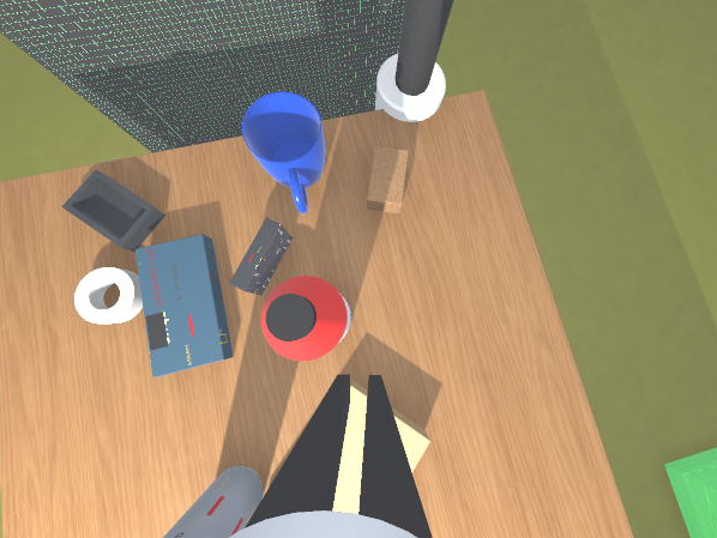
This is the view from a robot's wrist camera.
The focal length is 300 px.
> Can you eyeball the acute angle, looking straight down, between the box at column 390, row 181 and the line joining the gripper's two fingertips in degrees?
Approx. 83 degrees.
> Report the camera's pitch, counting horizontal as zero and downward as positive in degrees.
Approx. 81 degrees.
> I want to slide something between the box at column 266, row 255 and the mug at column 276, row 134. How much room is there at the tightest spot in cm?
Approx. 2.4 cm.
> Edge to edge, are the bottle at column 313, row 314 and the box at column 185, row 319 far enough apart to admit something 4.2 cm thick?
Yes.
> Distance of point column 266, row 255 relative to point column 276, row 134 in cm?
Approx. 15.6 cm.
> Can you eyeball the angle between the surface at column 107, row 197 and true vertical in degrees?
Approx. 90 degrees.
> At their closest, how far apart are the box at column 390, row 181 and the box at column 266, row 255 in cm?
Approx. 9.7 cm.
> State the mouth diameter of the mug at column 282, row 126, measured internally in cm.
Approx. 7.6 cm.
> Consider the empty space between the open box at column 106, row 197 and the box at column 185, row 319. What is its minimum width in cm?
Approx. 1.5 cm.
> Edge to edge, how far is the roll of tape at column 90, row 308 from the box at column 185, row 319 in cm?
Approx. 0.9 cm.
